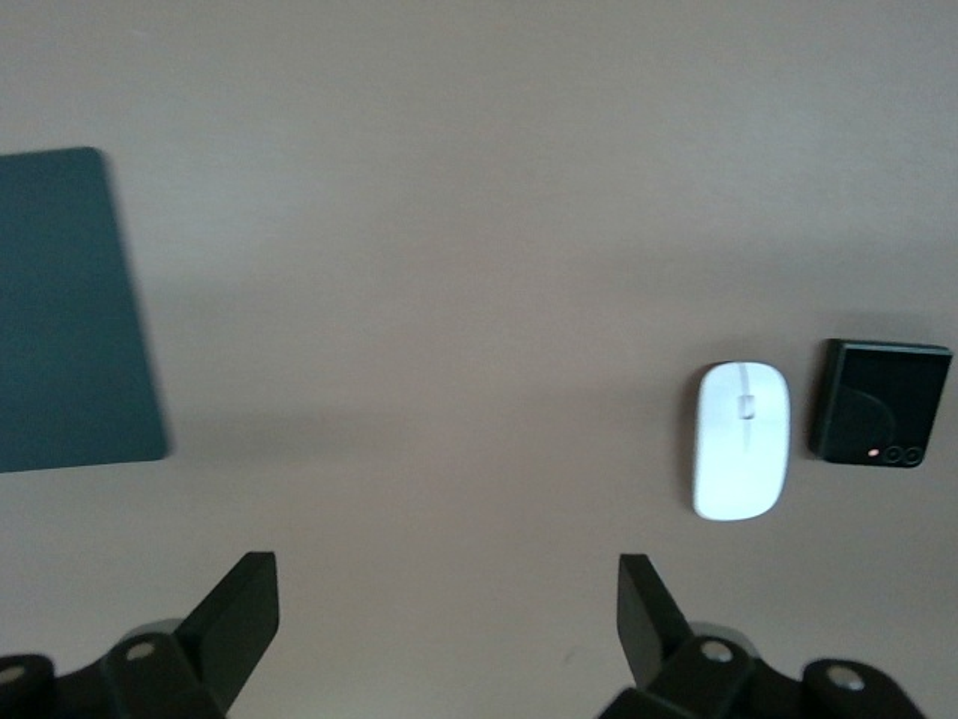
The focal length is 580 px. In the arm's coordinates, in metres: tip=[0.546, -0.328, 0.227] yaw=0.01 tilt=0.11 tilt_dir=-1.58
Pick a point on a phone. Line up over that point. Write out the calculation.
Phone: at (883, 400)
Where the gripper would land: (469, 389)
Gap right in the picture: about 0.275 m
Gap up in the picture: about -0.011 m
Picture right, in the arm's axes = (cos(yaw), sin(yaw)) = (cos(0.01), sin(0.01)) = (1.000, 0.010)
Picture up, in the arm's axes = (-sin(yaw), cos(yaw)) = (-0.010, 1.000)
Move = gap right * picture right + gap up * picture up = 0.275 * (1.000, 0.010) + (-0.011) * (-0.010, 1.000) = (0.275, -0.008) m
New position = tip + move = (0.546, -0.328) + (0.275, -0.008) = (0.821, -0.336) m
Distance to move = sqrt(0.275^2 + (-0.008)^2) = 0.275 m
Lined up before moving (within 0.02 m)? 0.275 >= 0.02, so no
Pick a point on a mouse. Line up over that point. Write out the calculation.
Mouse: at (741, 442)
Where the gripper would land: (469, 389)
Gap right in the picture: about 0.177 m
Gap up in the picture: about -0.034 m
Picture right, in the arm's axes = (cos(yaw), sin(yaw)) = (cos(0.01), sin(0.01)) = (1.000, 0.010)
Picture up, in the arm's axes = (-sin(yaw), cos(yaw)) = (-0.010, 1.000)
Move = gap right * picture right + gap up * picture up = 0.177 * (1.000, 0.010) + (-0.034) * (-0.010, 1.000) = (0.177, -0.032) m
New position = tip + move = (0.546, -0.328) + (0.177, -0.032) = (0.723, -0.360) m
Distance to move = sqrt(0.177^2 + (-0.032)^2) = 0.180 m
Lined up before moving (within 0.02 m)? 0.180 >= 0.02, so no
